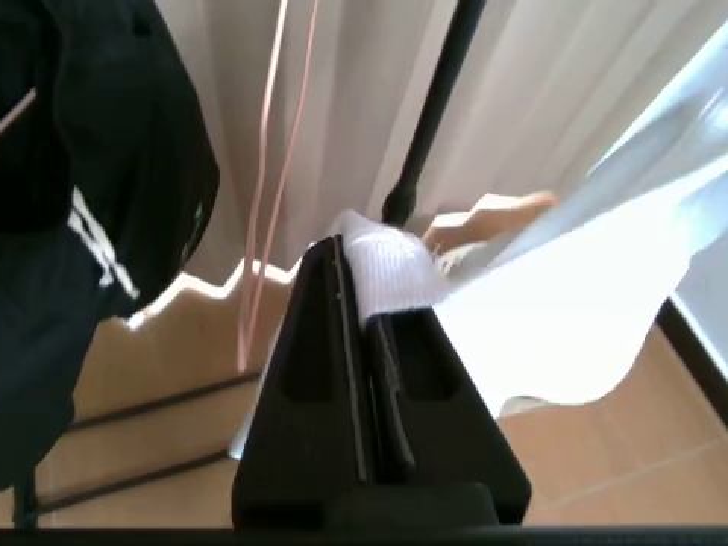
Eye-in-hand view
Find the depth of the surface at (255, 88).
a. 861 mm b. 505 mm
a
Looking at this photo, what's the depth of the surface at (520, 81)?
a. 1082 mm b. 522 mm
a
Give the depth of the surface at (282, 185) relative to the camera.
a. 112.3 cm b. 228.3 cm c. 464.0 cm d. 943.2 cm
a
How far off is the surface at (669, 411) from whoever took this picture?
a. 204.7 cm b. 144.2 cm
b
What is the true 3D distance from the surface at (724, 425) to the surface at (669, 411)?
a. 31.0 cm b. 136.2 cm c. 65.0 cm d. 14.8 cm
d
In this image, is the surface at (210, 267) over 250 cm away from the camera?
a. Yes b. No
b
